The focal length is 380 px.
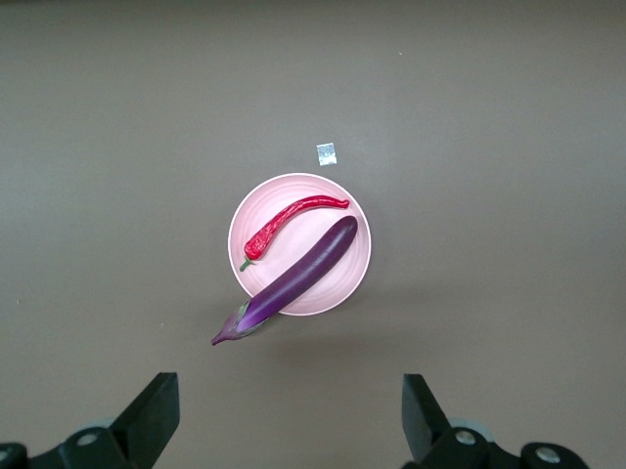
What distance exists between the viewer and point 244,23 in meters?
0.53

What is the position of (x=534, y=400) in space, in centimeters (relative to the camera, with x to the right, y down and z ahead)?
(31.8, 23.5, 54.7)

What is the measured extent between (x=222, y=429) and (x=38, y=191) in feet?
1.47

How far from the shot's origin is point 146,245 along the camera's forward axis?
55.6cm

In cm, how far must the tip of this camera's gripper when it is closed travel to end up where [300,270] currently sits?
32.4

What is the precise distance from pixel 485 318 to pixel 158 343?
1.581ft

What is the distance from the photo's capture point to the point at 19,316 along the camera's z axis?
0.57 m

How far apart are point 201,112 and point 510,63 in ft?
1.44

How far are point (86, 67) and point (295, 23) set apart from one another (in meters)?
0.31

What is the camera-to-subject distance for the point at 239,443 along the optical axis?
1.867 feet

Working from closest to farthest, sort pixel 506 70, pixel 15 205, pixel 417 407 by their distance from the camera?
1. pixel 417 407
2. pixel 506 70
3. pixel 15 205

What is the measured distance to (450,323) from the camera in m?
0.55

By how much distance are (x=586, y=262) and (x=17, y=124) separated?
848mm

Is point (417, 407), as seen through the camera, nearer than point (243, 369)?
Yes

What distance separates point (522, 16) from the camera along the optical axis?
1.692 ft

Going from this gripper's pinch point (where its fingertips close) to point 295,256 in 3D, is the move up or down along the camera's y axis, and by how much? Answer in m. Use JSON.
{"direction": "up", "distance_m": 0.037}

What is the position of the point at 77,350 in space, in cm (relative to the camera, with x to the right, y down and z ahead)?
(-36.2, 17.0, 57.1)

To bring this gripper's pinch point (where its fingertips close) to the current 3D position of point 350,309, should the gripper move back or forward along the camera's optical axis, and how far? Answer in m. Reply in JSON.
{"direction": "forward", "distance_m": 0.386}

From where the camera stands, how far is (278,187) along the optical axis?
0.53m

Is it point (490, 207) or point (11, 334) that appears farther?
point (11, 334)

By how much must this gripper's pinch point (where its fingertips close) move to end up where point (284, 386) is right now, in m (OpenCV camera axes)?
(-0.037, 0.157, 0.397)

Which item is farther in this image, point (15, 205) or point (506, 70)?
point (15, 205)

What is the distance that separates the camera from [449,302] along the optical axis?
1.785ft

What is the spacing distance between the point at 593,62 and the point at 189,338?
2.269ft

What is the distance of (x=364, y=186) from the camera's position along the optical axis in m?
0.54

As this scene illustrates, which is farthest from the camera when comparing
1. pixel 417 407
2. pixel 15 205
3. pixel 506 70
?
pixel 15 205

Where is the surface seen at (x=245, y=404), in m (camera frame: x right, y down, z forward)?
(-0.106, 0.248, 0.565)
